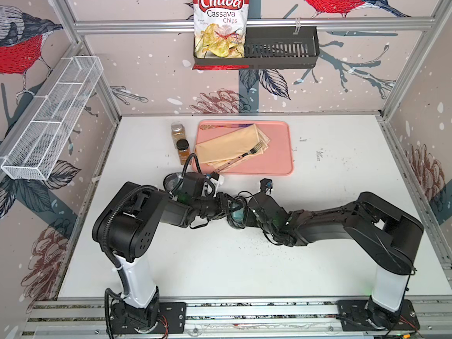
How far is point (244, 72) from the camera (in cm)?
112.6
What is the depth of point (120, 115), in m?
1.260
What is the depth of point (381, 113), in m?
1.253
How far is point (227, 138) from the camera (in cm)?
114.6
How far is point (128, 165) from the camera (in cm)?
107.6
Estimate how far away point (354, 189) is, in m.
0.997
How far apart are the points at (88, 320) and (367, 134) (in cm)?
113.5
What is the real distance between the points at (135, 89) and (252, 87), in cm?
48.8
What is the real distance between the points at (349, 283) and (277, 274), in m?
0.207
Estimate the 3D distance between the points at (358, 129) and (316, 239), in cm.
69.1
